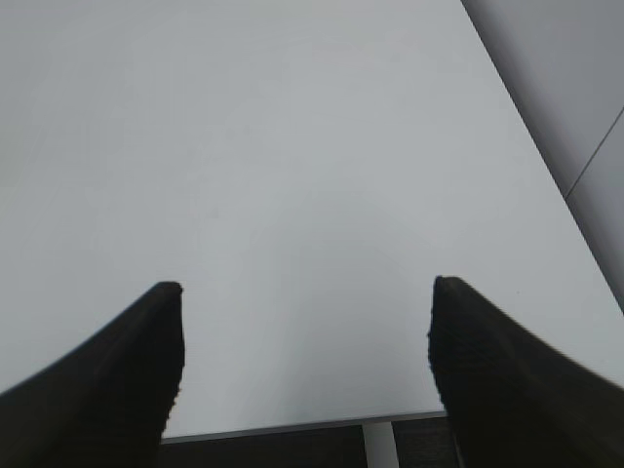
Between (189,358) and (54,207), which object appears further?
(54,207)

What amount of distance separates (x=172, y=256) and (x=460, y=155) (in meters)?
0.278

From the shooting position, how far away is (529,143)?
0.462 metres

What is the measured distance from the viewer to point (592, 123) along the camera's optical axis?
420 mm

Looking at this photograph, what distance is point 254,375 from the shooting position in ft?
1.113

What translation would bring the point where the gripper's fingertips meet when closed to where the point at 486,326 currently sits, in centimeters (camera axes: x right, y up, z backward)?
(3.4, 0.4, 2.8)

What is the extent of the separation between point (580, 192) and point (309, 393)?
310 millimetres

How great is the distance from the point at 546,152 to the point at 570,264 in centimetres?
15.5

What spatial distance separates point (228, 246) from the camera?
40.1 centimetres

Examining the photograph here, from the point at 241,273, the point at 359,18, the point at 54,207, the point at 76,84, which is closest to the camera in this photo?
the point at 241,273

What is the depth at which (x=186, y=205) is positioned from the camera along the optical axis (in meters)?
0.425

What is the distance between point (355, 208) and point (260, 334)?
139 mm

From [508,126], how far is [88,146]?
1.349 ft

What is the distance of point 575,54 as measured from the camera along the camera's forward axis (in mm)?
430

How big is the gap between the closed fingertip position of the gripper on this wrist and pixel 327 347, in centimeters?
24.0

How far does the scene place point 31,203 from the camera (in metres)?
0.428

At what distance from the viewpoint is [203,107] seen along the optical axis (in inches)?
19.58

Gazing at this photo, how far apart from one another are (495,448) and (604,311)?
33.6 cm

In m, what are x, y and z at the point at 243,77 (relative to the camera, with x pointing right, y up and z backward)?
(-0.078, 0.151, -0.524)

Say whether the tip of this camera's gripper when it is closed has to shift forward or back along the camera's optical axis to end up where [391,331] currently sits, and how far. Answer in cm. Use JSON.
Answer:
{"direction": "forward", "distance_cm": 23.6}

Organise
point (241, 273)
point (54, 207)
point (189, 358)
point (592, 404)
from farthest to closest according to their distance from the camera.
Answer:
point (54, 207)
point (241, 273)
point (189, 358)
point (592, 404)

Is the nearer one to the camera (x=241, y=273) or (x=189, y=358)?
(x=189, y=358)

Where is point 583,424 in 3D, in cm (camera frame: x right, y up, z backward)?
(3.5, -2.7, -6.3)

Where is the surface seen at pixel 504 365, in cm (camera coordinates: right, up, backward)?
(3.2, -2.5, -8.2)

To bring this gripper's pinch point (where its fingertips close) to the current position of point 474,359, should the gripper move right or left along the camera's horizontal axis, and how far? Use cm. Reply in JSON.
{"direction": "right", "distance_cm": 3.2}

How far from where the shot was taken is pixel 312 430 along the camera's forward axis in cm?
36.1

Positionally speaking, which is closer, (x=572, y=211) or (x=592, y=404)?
(x=592, y=404)
